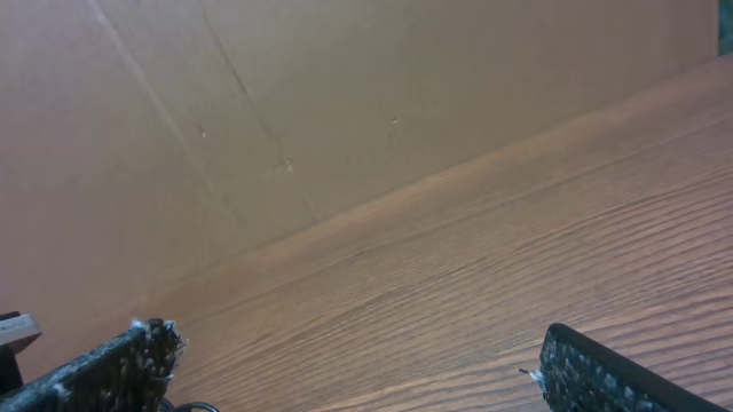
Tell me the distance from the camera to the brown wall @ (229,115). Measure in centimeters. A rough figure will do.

59

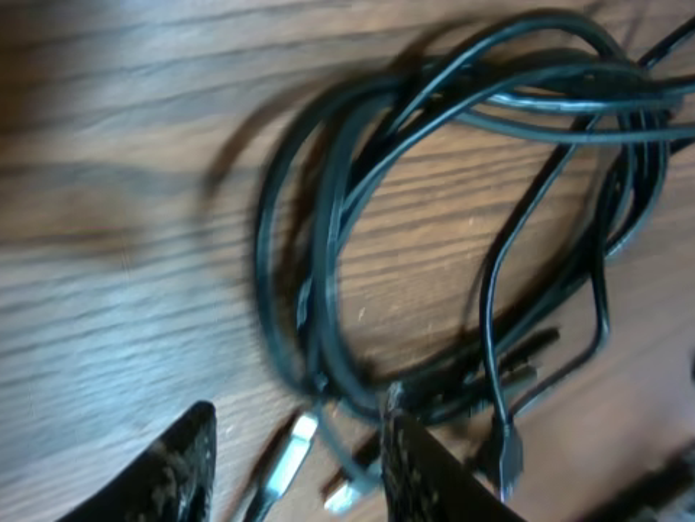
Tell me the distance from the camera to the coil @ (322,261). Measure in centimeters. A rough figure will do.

13

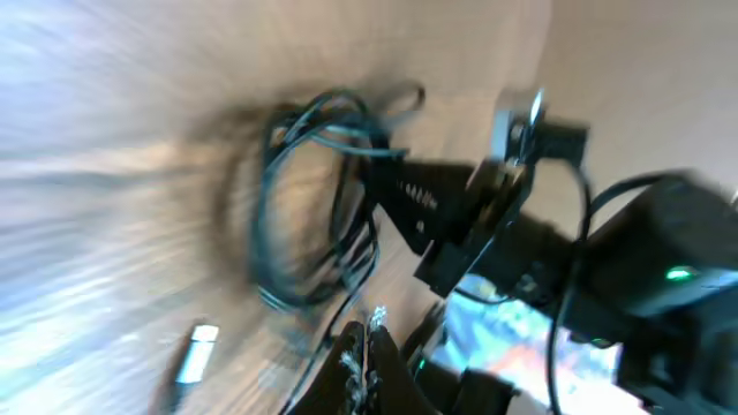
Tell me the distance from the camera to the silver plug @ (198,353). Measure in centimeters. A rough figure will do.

20

